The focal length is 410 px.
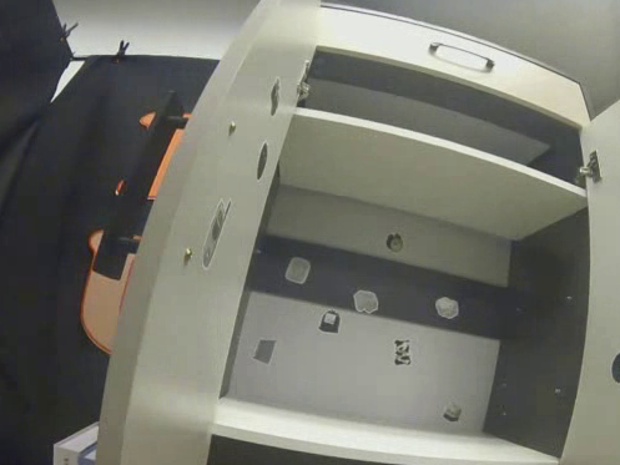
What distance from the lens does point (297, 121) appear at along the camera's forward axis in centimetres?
54.8

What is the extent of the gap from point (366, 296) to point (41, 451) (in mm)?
856

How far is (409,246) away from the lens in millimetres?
738

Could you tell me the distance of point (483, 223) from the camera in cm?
71.6

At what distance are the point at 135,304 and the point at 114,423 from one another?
6.5 centimetres

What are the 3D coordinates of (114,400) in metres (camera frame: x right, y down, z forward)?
(-0.092, 0.083, 0.152)

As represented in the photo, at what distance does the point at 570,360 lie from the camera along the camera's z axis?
17.64 inches

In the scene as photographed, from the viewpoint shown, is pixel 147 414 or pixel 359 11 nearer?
pixel 147 414

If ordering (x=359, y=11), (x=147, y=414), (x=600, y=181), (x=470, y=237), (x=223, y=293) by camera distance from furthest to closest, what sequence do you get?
(x=470, y=237), (x=359, y=11), (x=600, y=181), (x=223, y=293), (x=147, y=414)

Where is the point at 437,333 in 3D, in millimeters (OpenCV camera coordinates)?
(235, 203, 681)

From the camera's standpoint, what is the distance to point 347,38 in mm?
591

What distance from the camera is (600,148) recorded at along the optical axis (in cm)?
49.5

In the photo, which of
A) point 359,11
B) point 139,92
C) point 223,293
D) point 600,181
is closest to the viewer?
point 223,293

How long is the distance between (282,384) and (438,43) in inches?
28.65

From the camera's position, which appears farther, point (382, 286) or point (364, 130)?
point (382, 286)

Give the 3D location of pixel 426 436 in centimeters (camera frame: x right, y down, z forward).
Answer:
(17.5, 33.6, 49.8)

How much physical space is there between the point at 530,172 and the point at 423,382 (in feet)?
1.481

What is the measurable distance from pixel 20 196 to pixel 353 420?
3.045 feet

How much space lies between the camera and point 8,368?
2.179 feet

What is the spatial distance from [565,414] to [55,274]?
1064mm

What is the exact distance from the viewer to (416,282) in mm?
711

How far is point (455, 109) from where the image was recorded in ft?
2.112

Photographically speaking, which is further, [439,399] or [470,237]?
[470,237]
